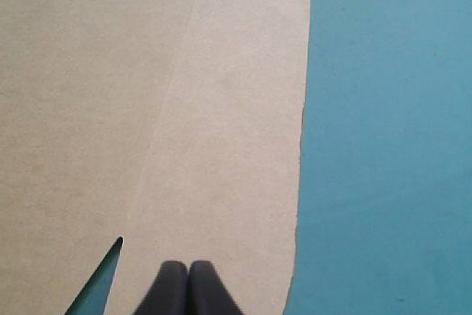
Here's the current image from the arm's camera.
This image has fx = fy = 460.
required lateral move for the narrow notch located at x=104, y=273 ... Left
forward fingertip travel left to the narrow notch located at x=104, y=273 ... 4.4 in
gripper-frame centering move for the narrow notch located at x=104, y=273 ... Left by 1.7 in, down by 2.6 in
